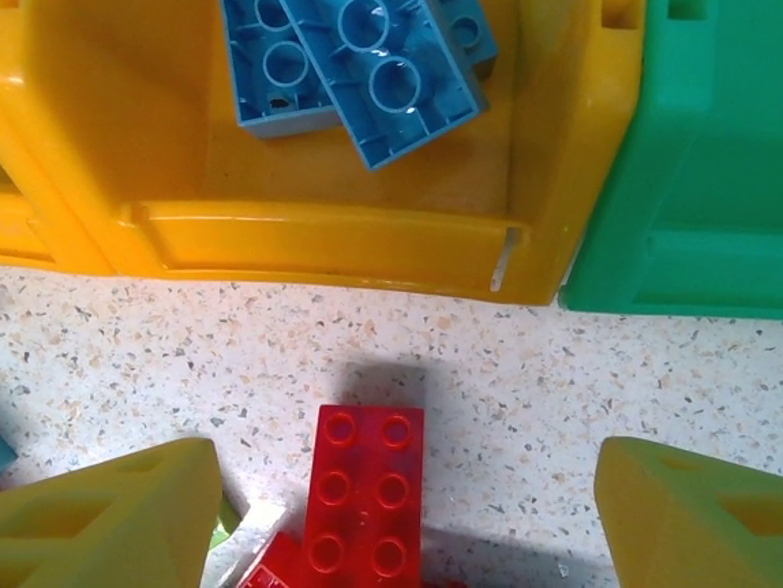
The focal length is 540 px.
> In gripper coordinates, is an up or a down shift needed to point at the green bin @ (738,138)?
Up
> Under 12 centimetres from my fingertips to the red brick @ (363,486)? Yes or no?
Yes
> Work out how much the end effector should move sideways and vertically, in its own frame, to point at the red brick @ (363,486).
1.1 centimetres to the left, then 4.8 centimetres down
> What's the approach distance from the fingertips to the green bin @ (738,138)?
9.7 centimetres
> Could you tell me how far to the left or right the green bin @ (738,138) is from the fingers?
10.3 centimetres to the right
